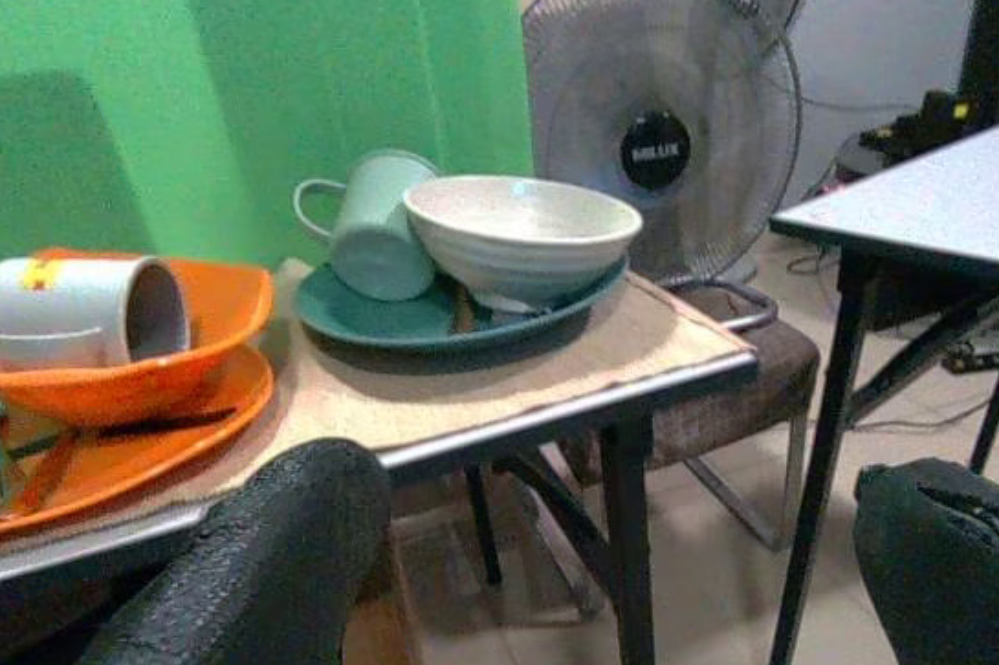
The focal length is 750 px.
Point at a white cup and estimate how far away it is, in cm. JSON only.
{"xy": [79, 308], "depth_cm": 35.6}
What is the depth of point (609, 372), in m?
0.41
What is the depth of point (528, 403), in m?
0.39
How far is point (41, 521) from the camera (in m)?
0.31
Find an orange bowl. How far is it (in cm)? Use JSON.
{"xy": [131, 372], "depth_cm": 33.0}
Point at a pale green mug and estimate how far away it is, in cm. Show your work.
Pixel: (373, 226)
Opposite edges: (365, 156), (365, 295)
Apparent span = 295 - 156 = 139 px
True span: about 9.1 cm
Distance = focal length * true span / apparent span = 750 * 9.1 / 139 = 49.1 cm
